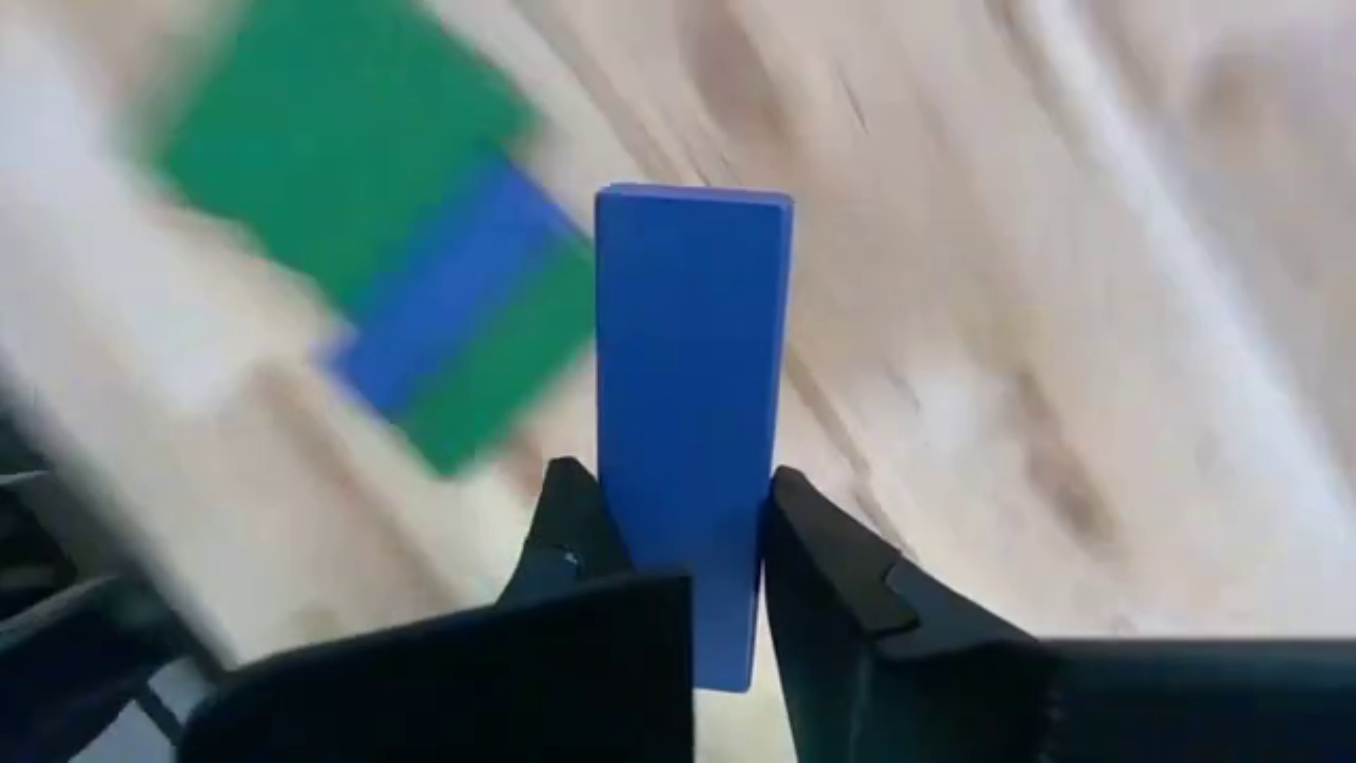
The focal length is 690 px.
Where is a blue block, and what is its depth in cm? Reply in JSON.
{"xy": [693, 242], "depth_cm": 8.1}
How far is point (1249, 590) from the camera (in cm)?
16.5
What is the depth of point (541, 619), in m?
0.043
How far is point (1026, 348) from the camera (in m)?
0.161
